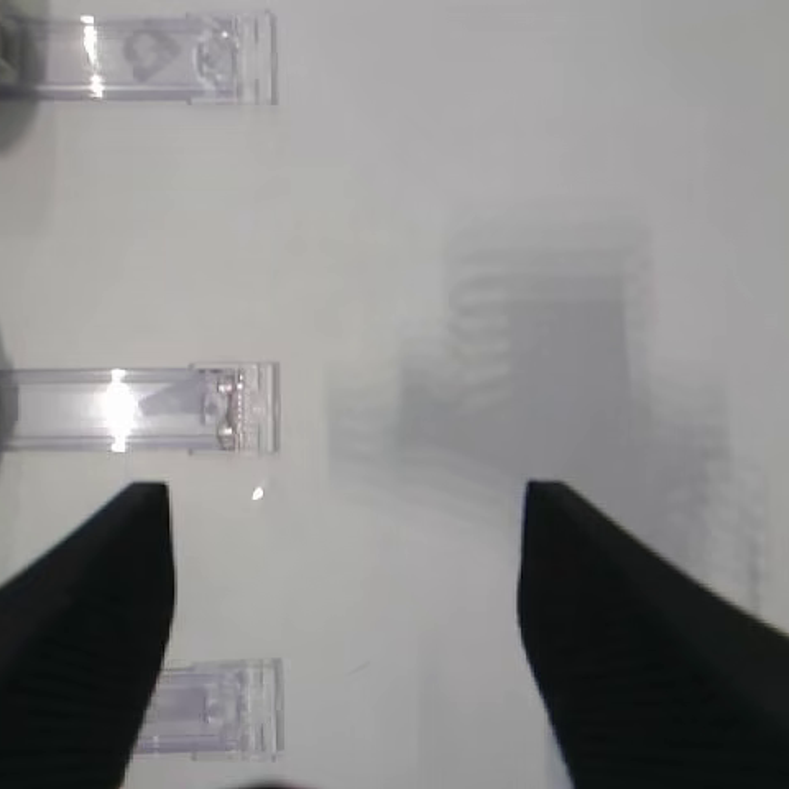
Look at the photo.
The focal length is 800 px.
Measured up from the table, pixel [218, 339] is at zero centimetres.
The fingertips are twenty-two centimetres off the table.
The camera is thirty-four centimetres above the table.
